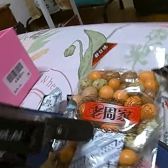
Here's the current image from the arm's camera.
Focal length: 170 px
The estimated depth of the surface at (78, 48) from the camera is 13.0 inches.
The estimated depth of the surface at (163, 36) from the camera is 10.6 inches.
The estimated depth of the surface at (33, 126) from the camera is 3.1 inches.
The estimated depth of the surface at (64, 69) from the camera is 11.6 inches.
The estimated depth of the surface at (24, 14) from the camera is 69.7 inches.
